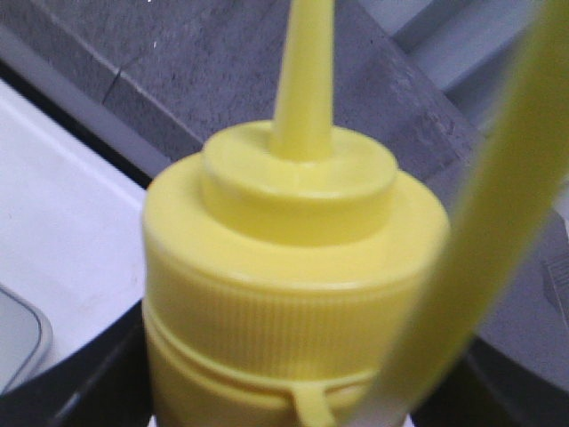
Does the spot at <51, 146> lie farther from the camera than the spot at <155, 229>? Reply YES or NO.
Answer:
YES
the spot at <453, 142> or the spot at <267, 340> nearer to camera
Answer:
spot at <267, 340>
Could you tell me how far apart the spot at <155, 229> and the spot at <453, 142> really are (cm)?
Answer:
82
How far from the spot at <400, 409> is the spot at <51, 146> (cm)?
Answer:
40
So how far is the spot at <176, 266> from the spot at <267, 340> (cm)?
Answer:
2
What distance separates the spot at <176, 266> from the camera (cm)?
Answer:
7
